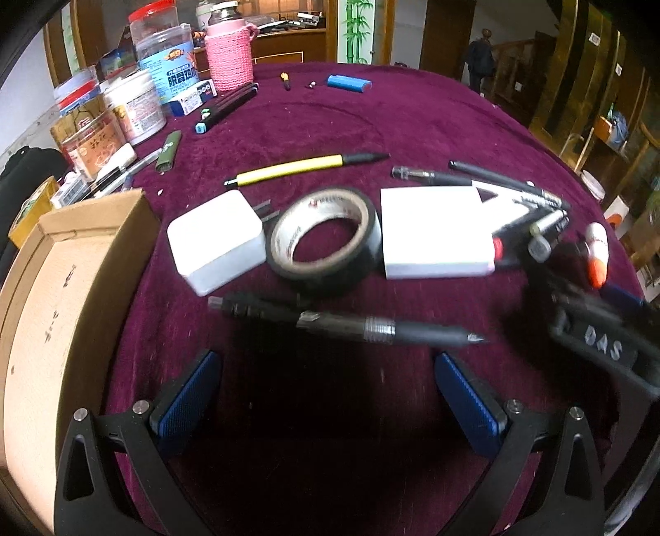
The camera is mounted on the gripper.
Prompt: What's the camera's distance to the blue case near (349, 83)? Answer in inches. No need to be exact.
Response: The depth is 12 inches.

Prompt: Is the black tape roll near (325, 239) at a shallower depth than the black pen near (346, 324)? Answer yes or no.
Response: No.

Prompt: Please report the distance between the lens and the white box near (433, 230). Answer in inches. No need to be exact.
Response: About 5 inches.

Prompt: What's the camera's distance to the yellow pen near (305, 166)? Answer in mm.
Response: The depth is 184 millimeters.

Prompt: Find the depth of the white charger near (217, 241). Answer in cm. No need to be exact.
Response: Its depth is about 12 centimeters.

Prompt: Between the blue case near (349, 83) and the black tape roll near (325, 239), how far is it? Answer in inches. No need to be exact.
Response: My estimate is 13 inches.

